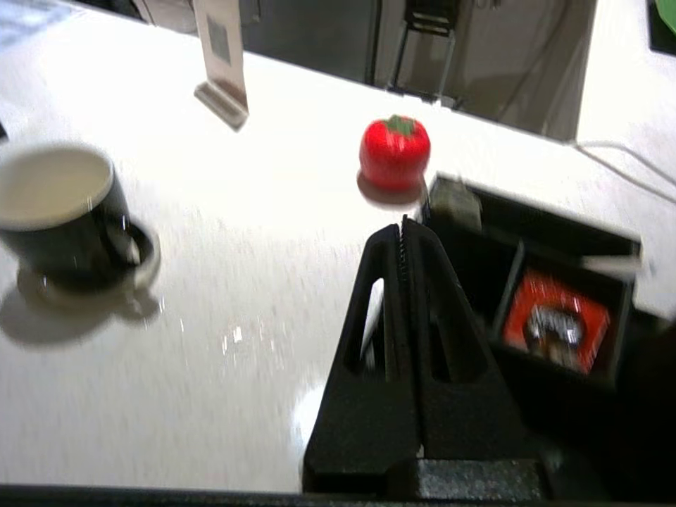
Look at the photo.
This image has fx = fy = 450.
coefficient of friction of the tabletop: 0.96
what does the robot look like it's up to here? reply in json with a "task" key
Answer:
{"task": "reaching over a table toward a black compartment box, possibly to pick something up or sort items"}
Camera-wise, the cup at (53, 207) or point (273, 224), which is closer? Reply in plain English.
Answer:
The cup at (53, 207) and point (273, 224) differ in depth, and the closer of them is the cup at (53, 207).
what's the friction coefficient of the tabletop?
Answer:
the tabletop's coefficient of friction is 0.96.
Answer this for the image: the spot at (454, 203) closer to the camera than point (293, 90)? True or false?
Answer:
True
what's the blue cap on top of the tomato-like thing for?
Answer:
it's not blue, the top is green
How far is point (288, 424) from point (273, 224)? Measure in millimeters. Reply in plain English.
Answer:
Going straight from point (288, 424) to point (273, 224) covers 183 mm.
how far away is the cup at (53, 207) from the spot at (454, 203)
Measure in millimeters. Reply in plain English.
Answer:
The estimated distance from the cup at (53, 207) to the spot at (454, 203) is 292 mm.
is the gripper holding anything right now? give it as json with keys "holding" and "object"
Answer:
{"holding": false, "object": null}
